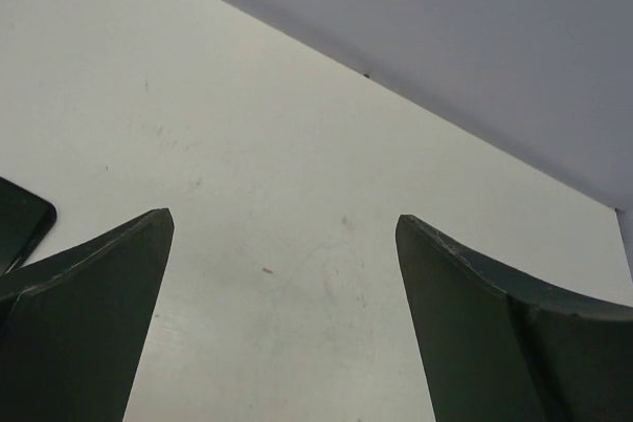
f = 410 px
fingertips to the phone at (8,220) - 321mm
